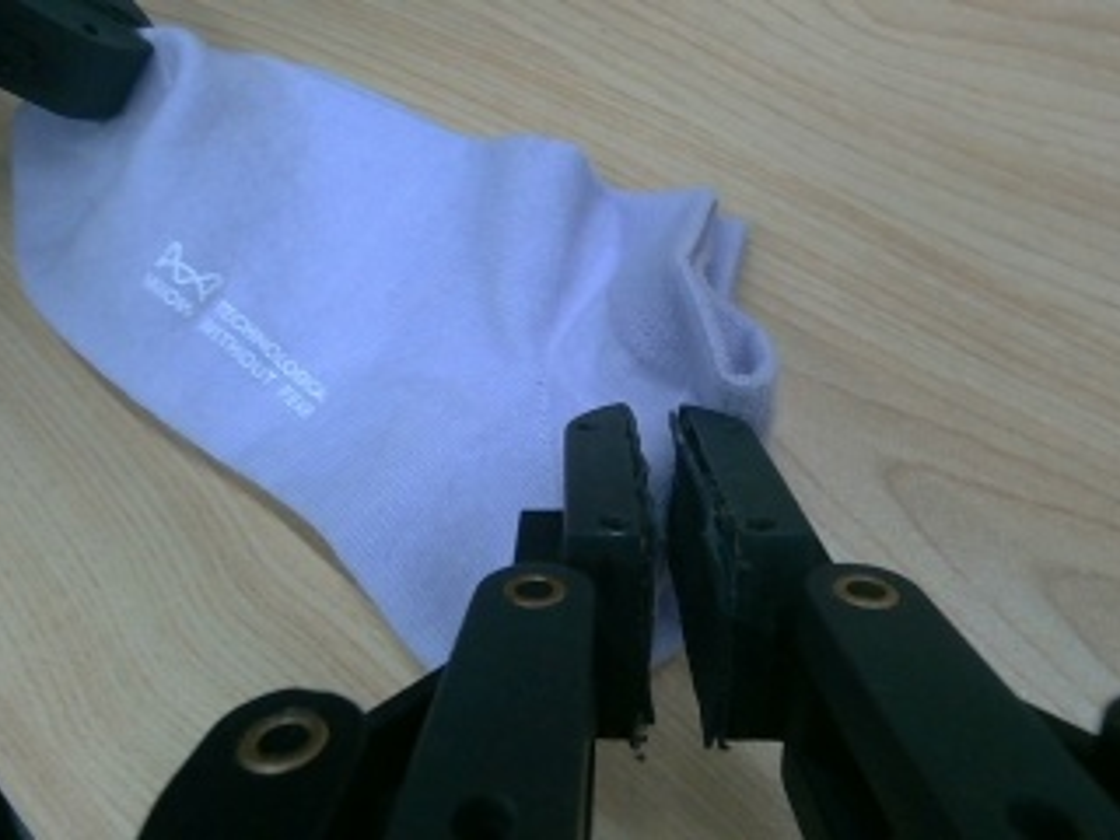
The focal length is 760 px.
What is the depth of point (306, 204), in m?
0.153
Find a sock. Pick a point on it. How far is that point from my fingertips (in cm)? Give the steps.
Where the fingertips would meet: pixel (647, 463), depth ≈ 11.2 cm
Sock: pixel (369, 288), depth ≈ 14.1 cm
Forward = object depth − fingertip depth = 14.1 − 11.2 = 2.9 cm
Right of the fingertips ≈ -4.9 cm
Down from the fingertips ≈ -3.1 cm
Distance = √(forward² + right² + down²) = √(2.9² + (-4.9)² + (-3.1)²) = 6.5 cm
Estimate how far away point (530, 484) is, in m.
0.109
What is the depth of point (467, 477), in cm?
11.2
